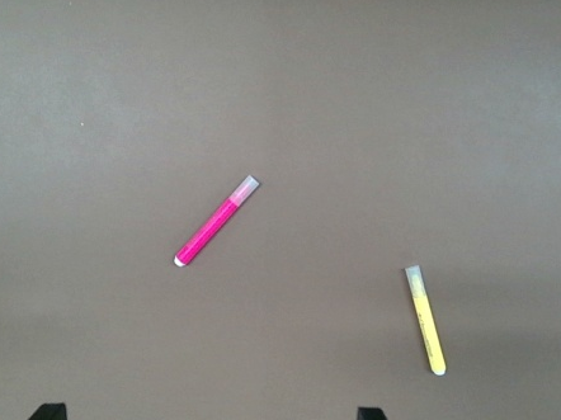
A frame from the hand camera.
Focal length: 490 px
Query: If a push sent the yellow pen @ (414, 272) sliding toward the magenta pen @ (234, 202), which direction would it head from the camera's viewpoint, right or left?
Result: Left.
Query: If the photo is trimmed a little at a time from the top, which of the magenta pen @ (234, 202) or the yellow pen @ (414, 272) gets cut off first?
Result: The magenta pen.
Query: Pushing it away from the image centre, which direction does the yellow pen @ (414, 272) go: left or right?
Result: Right.
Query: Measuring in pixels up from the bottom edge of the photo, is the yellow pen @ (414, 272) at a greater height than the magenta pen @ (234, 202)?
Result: No.
